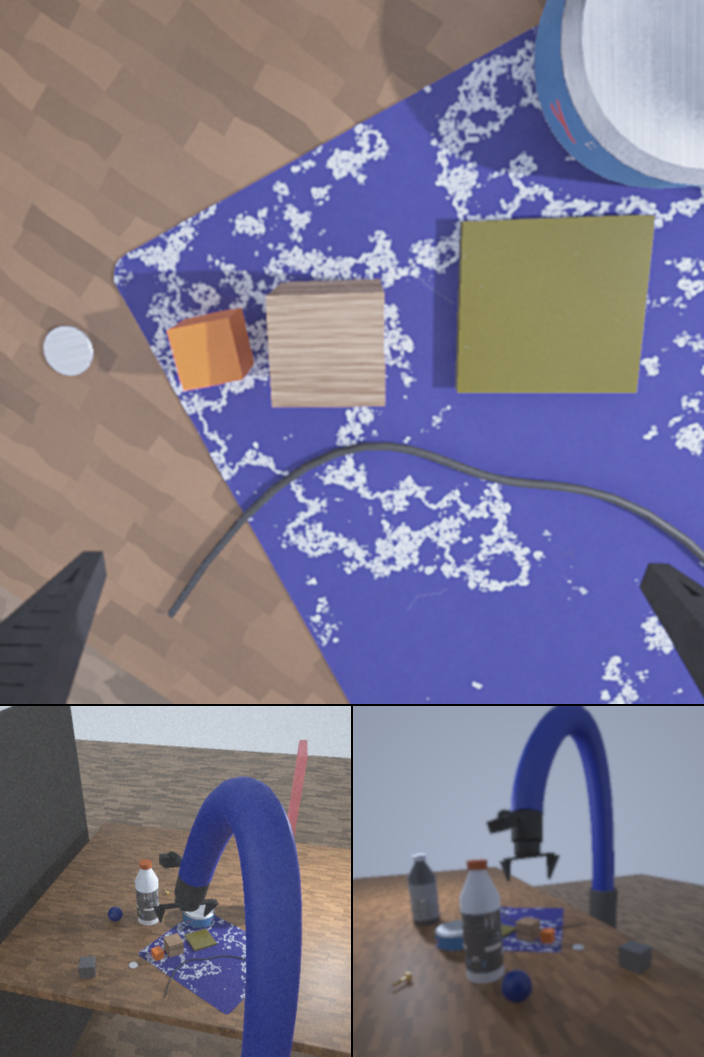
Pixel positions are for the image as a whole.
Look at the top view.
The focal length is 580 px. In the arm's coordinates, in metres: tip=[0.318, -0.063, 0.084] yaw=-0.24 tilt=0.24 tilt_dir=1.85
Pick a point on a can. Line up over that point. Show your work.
Can: pixel (650, 88)
Where the gripper would land: (368, 390)
Offset right in the image ≈ 0.068 m
Offset up in the image ≈ 0.099 m
Image right, in the arm's axes = (cos(yaw), sin(yaw)) = (cos(-0.24), sin(-0.24)) = (0.971, -0.238)
Image up, in the arm's axes = (-sin(yaw), cos(yaw)) = (0.238, 0.971)
Move = offset right · image right + offset up · image up = 0.068 · (0.971, -0.238) + 0.099 · (0.238, 0.971) = (0.090, 0.080) m
Target = tip + move = (0.318, -0.063) + (0.090, 0.080) = (0.408, 0.017) m
Length of the move = √(0.090² + 0.080²) = 0.120 m
Lined up before the move (within 0.02 m)? 0.120 ≥ 0.02, so no
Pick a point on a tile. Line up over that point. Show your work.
Tile: pixel (552, 304)
Where the gripper would land: (368, 390)
Offset right in the image ≈ 0.060 m
Offset up in the image ≈ 0.036 m
Image right, in the arm's axes = (cos(yaw), sin(yaw)) = (cos(-0.24), sin(-0.24)) = (0.971, -0.238)
Image up, in the arm's axes = (-sin(yaw), cos(yaw)) = (0.238, 0.971)
Move = offset right · image right + offset up · image up = 0.060 · (0.971, -0.238) + 0.036 · (0.238, 0.971) = (0.067, 0.021) m
Target = tip + move = (0.318, -0.063) + (0.067, 0.021) = (0.385, -0.042) m
Length of the move = √(0.067² + 0.021²) = 0.070 m
Lined up before the move (within 0.02 m)? 0.070 ≥ 0.02, so no
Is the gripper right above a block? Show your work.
Block: pixel (326, 344)
Where the gripper would land: (368, 390)
Offset right in the image ≈ -0.015 m
Offset up in the image ≈ 0.025 m
Image right, in the arm's axes = (cos(yaw), sin(yaw)) = (cos(-0.24), sin(-0.24)) = (0.971, -0.238)
Image up, in the arm's axes = (-sin(yaw), cos(yaw)) = (0.238, 0.971)
Move = offset right · image right + offset up · image up = -0.015 · (0.971, -0.238) + 0.025 · (0.238, 0.971) = (-0.009, 0.028) m
Target = tip + move = (0.318, -0.063) + (-0.009, 0.028) = (0.309, -0.035) m
Length of the move = √((-0.009)² + 0.028²) = 0.029 m
Lined up (within 0.02 m)? 0.029 ≥ 0.02, so no
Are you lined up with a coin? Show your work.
Coin: pixel (68, 349)
Where the gripper would land: (368, 390)
Offset right in the image ≈ -0.120 m
Offset up in the image ≈ 0.009 m
Image right, in the arm's axes = (cos(yaw), sin(yaw)) = (cos(-0.24), sin(-0.24)) = (0.971, -0.238)
Image up, in the arm's axes = (-sin(yaw), cos(yaw)) = (0.238, 0.971)
Move = offset right · image right + offset up · image up = -0.120 · (0.971, -0.238) + 0.009 · (0.238, 0.971) = (-0.114, 0.037) m
Target = tip + move = (0.318, -0.063) + (-0.114, 0.037) = (0.204, -0.026) m
Length of the move = √((-0.114)² + 0.037²) = 0.120 m
Lined up (within 0.02 m)? 0.120 ≥ 0.02, so no
